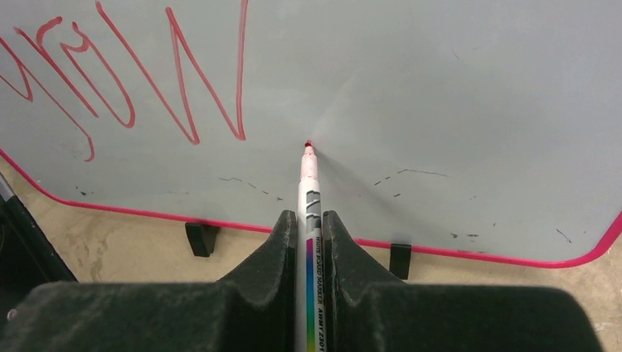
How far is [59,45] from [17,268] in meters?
0.242

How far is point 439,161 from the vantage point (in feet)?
0.579

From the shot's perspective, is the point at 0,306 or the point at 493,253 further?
the point at 0,306

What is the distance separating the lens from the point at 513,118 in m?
0.150

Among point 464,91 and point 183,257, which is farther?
point 183,257

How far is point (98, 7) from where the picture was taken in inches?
6.30

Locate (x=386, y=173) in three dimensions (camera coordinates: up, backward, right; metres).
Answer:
(0.001, -0.192, 0.040)

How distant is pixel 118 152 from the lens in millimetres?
240

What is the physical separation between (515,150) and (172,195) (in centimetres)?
22.0

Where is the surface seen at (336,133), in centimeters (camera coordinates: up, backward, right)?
(2.1, -18.0, 1.3)

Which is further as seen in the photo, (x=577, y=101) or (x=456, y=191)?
(x=456, y=191)

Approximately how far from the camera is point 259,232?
0.886 feet

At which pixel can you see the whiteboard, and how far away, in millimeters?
(454, 85), 146 millimeters

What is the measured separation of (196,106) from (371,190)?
0.346 feet

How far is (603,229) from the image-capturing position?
18.1 cm

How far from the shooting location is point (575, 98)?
0.137 metres

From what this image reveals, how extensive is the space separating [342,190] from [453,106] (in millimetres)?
81

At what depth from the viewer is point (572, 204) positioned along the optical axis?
175 millimetres

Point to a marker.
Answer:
(310, 194)
